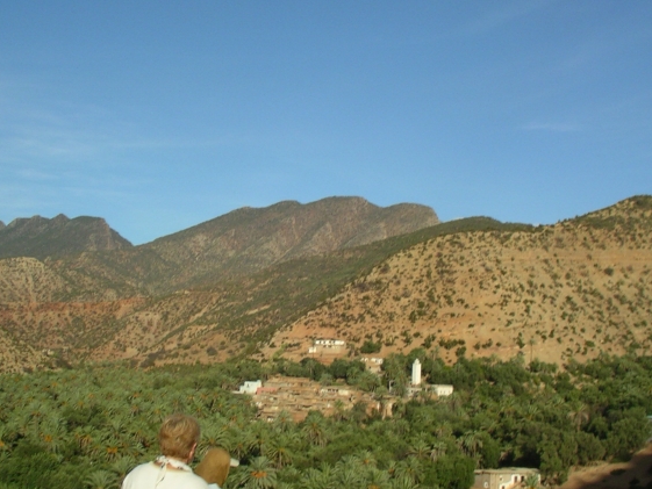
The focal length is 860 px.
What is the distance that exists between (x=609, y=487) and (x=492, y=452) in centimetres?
705

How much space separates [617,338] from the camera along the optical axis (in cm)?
7123

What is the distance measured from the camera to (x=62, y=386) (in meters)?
60.6

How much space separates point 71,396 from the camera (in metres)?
54.3

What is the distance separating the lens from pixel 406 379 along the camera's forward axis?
65.0m

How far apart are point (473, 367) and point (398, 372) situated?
5749 mm

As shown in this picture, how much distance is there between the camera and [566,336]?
7068cm

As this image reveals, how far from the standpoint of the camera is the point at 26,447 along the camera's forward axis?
4343cm

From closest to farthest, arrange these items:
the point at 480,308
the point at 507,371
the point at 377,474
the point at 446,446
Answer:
the point at 377,474, the point at 446,446, the point at 507,371, the point at 480,308

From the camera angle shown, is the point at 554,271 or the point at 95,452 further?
the point at 554,271

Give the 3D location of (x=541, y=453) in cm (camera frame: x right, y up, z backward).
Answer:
(1124, -1095, -4482)

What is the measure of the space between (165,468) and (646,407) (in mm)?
53511

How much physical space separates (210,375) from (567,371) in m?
27.6

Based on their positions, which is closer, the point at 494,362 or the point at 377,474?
the point at 377,474

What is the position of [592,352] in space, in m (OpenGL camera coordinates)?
(21.38, -8.70, -69.16)

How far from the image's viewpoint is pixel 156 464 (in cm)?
430

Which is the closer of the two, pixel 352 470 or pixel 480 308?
pixel 352 470

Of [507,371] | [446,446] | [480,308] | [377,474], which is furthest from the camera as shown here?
[480,308]

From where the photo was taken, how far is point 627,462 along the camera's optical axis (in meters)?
45.3

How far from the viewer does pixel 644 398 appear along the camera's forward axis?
2121 inches

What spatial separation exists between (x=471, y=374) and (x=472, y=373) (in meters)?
0.23

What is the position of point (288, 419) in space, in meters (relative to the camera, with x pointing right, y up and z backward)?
(-2.18, -10.30, -50.17)

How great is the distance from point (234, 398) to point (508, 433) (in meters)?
18.2
